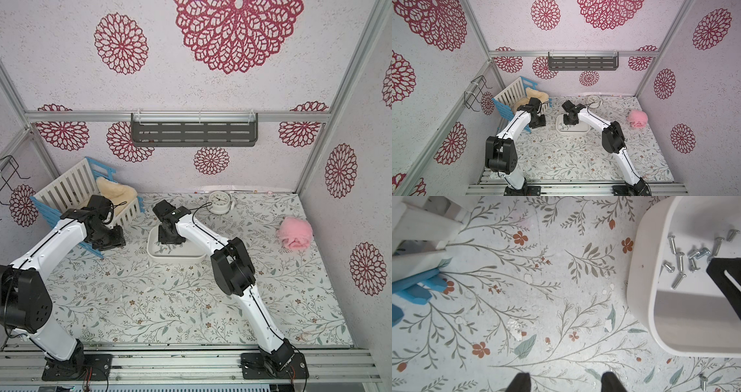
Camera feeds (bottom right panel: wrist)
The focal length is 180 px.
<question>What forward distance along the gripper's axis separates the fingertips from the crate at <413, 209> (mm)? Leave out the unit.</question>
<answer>41</answer>
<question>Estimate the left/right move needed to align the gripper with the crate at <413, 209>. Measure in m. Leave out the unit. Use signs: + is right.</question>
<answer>-0.083</answer>
